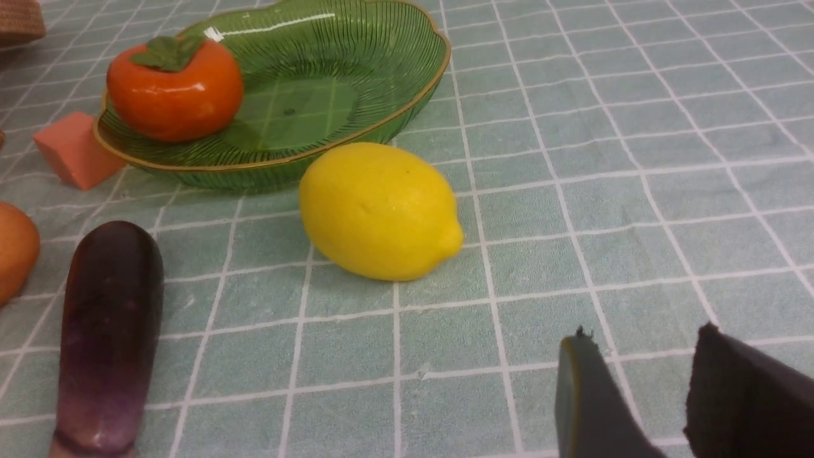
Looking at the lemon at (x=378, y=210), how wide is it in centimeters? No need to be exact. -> 8
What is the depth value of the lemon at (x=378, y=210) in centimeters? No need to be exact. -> 26
